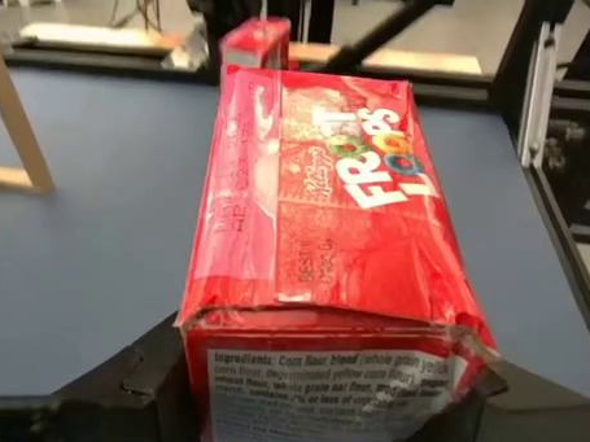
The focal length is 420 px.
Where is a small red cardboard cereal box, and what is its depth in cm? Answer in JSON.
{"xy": [339, 341], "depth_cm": 5.4}
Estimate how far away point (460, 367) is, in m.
0.06
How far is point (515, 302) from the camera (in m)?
0.32
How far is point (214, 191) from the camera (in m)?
0.07
